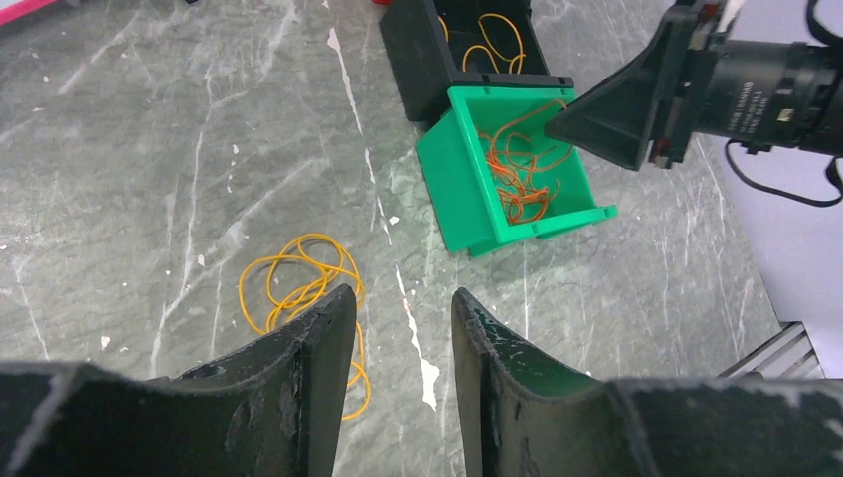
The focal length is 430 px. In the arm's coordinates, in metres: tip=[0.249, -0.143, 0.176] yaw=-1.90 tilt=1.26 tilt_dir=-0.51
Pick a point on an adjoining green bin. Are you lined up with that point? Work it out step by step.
Adjoining green bin: pixel (478, 231)
Spot straight below the gripper: (287, 335)
Offset right in the picture ~ 0.121 m
Offset up in the picture ~ 0.080 m
Picture right, in the arm's axes = (cos(yaw), sin(yaw)) = (cos(-1.90), sin(-1.90)) = (-0.323, -0.946)
Picture up, in the arm's axes = (-sin(yaw), cos(yaw)) = (0.946, -0.323)
Move = offset right * picture right + offset up * picture up = 0.121 * (-0.323, -0.946) + 0.080 * (0.946, -0.323) = (0.037, -0.140) m
New position = tip + move = (0.249, -0.143) + (0.037, -0.140) = (0.286, -0.283) m
Length of the move = sqrt(0.037**2 + (-0.140)**2) = 0.145 m
Lined up (within 0.02 m)? 0.145 >= 0.02, so no
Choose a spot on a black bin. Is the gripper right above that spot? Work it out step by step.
Black bin: pixel (425, 57)
Spot straight below the gripper: (287, 335)
Offset right in the picture ~ 0.067 m
Offset up in the picture ~ 0.211 m
Picture right, in the arm's axes = (cos(yaw), sin(yaw)) = (cos(-1.90), sin(-1.90)) = (-0.323, -0.946)
Picture up, in the arm's axes = (-sin(yaw), cos(yaw)) = (0.946, -0.323)
Move = offset right * picture right + offset up * picture up = 0.067 * (-0.323, -0.946) + 0.211 * (0.946, -0.323) = (0.178, -0.132) m
New position = tip + move = (0.249, -0.143) + (0.178, -0.132) = (0.427, -0.275) m
Length of the move = sqrt(0.178**2 + (-0.132)**2) = 0.222 m
Lined up (within 0.02 m)? 0.222 >= 0.02, so no
